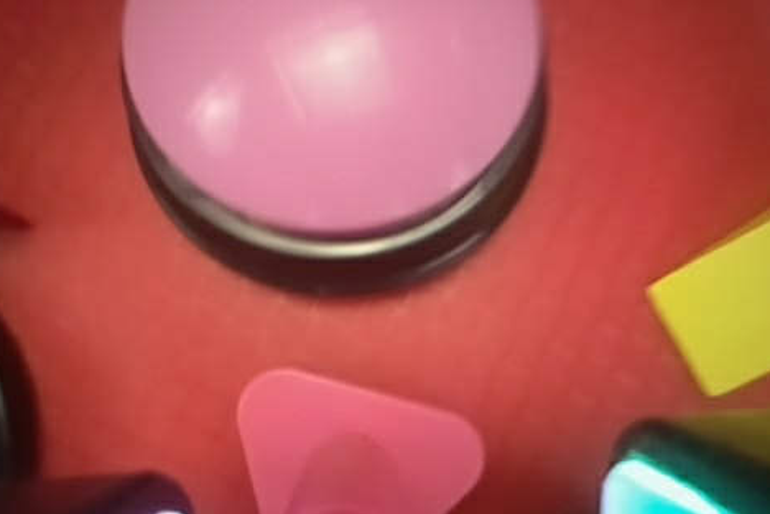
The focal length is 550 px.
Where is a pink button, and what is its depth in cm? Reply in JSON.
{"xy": [333, 63], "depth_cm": 8.7}
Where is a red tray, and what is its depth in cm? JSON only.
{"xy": [724, 65], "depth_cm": 13.0}
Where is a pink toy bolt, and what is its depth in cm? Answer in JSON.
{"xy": [356, 468], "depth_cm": 8.3}
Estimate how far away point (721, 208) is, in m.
0.127
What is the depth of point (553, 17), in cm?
12.7
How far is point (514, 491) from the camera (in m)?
0.118
